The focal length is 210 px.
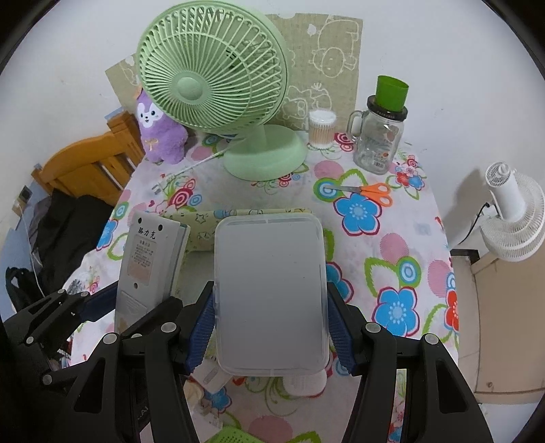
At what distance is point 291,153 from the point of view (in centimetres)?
38.7

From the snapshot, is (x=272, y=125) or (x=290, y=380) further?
(x=272, y=125)

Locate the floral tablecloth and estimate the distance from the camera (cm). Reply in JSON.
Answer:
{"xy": [385, 246], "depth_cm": 29.0}

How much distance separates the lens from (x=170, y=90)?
0.196 metres

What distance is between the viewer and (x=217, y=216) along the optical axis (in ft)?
0.760

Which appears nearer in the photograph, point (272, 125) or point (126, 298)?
point (126, 298)

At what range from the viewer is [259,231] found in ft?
0.351

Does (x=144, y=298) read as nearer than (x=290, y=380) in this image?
Yes

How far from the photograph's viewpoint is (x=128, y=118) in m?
0.402

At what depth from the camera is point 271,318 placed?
0.095 metres

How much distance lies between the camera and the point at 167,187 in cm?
40.9

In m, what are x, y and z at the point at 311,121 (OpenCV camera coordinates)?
(0.079, -0.219, 0.365)

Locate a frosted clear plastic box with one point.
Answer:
(270,293)

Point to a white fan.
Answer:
(514, 215)

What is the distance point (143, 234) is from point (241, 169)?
293 millimetres

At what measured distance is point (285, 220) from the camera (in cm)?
10.7

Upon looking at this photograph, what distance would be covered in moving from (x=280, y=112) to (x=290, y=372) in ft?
1.596

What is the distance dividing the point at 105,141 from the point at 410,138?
0.863 m

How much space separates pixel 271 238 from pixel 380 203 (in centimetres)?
29.9

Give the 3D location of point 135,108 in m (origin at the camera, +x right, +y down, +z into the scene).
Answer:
(-0.368, -0.336, 0.405)
